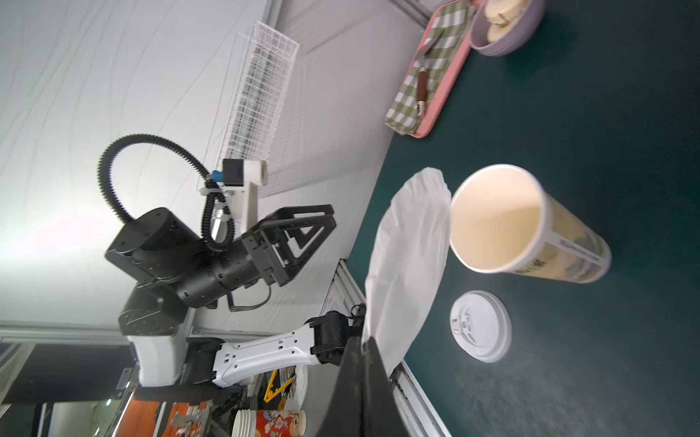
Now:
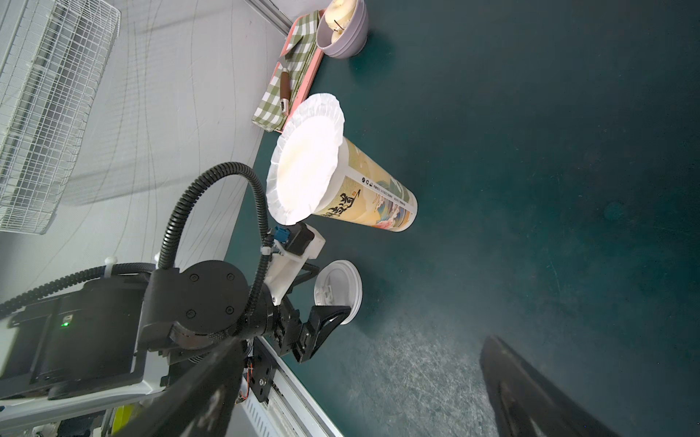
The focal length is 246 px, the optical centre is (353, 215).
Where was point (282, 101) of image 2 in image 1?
[418, 103]
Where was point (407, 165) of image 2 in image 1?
[597, 200]
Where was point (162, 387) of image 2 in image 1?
[314, 359]
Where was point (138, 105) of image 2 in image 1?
[298, 118]
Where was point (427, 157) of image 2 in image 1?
[636, 194]
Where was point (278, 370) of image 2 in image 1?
[403, 374]
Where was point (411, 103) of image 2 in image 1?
[612, 115]
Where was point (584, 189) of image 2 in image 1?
out of view
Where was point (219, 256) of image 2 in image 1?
[346, 246]
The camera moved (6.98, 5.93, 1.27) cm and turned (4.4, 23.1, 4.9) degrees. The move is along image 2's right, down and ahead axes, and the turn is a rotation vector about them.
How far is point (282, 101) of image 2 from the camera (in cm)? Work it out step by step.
In image 1: (418, 103)
Lens distortion: small, but non-square pixels can throw off triangulation
Depth ~ 60.4 cm
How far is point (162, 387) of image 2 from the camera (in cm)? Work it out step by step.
In image 1: (314, 359)
Lens distortion: small, but non-square pixels can throw off triangulation
Depth ~ 38.5 cm
